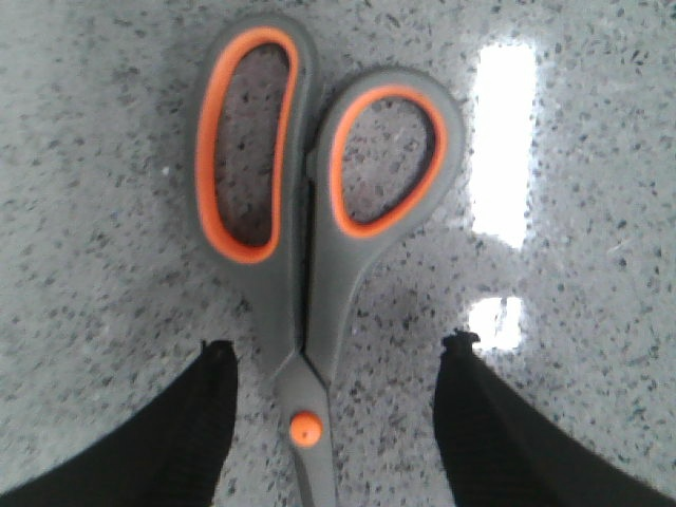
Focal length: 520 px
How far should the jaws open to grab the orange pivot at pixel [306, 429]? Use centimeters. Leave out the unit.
1.0
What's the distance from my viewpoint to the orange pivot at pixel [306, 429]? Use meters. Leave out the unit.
0.162
